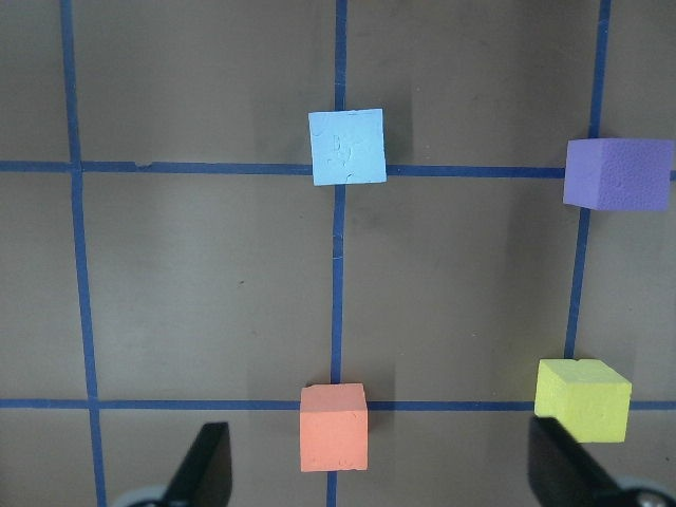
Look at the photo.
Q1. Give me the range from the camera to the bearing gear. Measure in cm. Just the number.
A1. no bearing gear in this image

Q2. Point to the orange block.
A2. (335, 426)

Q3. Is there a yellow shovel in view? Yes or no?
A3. no

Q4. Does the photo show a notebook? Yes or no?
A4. no

